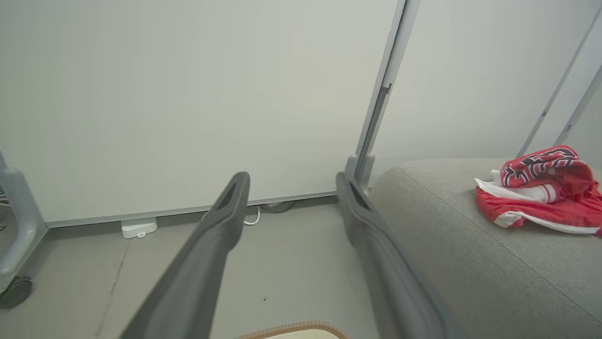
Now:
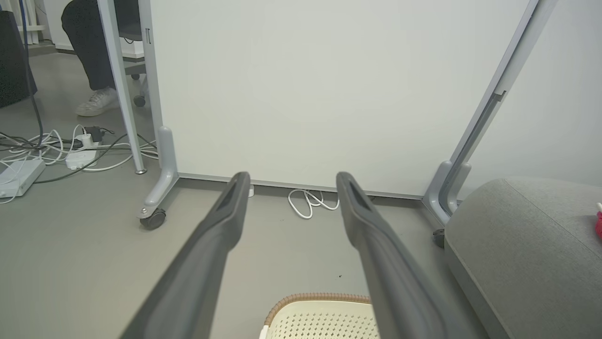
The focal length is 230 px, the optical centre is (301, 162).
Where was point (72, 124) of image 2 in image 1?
out of view
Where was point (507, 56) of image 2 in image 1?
[387, 51]
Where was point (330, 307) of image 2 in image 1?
out of view
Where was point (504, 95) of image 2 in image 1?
[390, 88]
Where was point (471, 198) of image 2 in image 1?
[376, 189]
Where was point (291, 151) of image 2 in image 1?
[190, 171]
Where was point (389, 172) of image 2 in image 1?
[303, 174]
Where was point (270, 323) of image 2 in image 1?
out of view
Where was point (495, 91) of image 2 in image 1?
[383, 85]
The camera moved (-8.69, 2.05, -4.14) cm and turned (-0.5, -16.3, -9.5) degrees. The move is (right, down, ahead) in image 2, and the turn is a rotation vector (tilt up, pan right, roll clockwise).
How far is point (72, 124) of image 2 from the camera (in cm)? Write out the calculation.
Same point in image 1: out of view, so can't triangulate
Depth by eye ≈ 116.5 cm
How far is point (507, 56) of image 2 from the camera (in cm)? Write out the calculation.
Same point in image 1: (387, 51)
Lens distortion: too large to triangulate
Depth by eye ≈ 62.5 cm
